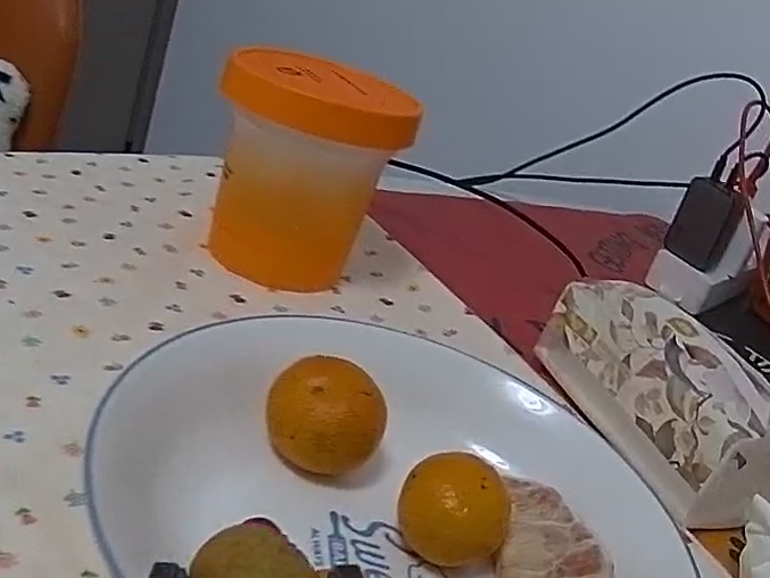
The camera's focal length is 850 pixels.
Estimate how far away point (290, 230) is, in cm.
41.5
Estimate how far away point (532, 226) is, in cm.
61.6
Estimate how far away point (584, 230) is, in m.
0.68
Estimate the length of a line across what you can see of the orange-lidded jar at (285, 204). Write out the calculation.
Actual size: about 12.0 cm
Opposite edges: (259, 282), (334, 62)
Size in the image = sqrt((334 - 259)^2 + (282 - 62)^2) = 232 px
